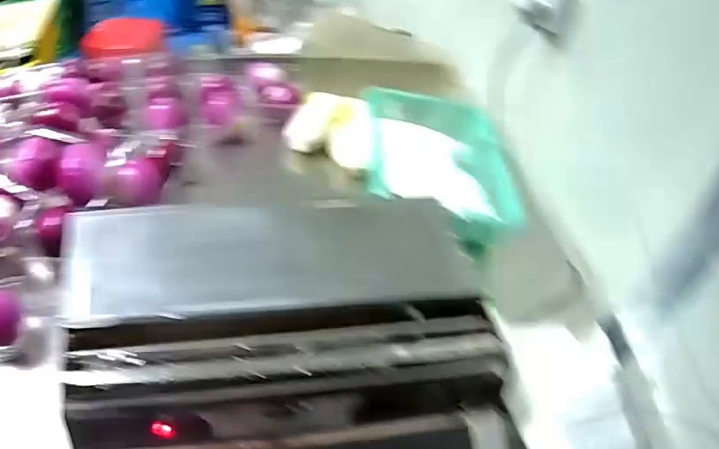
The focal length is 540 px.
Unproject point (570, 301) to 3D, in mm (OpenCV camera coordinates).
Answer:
(390, 119, 924)

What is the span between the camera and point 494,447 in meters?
0.56

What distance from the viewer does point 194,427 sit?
48.9cm

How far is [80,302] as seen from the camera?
0.49m

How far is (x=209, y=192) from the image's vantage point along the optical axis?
3.021 feet

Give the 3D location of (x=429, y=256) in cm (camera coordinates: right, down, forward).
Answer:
(8.5, 3.7, 65.5)

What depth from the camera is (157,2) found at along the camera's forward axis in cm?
217.4

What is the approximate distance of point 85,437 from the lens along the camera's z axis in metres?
0.45

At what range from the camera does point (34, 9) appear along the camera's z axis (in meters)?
1.50

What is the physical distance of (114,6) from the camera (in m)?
2.14

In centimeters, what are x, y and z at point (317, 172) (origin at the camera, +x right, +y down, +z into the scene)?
(-7.6, -9.6, 100.1)

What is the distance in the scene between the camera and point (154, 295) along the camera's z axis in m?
0.52
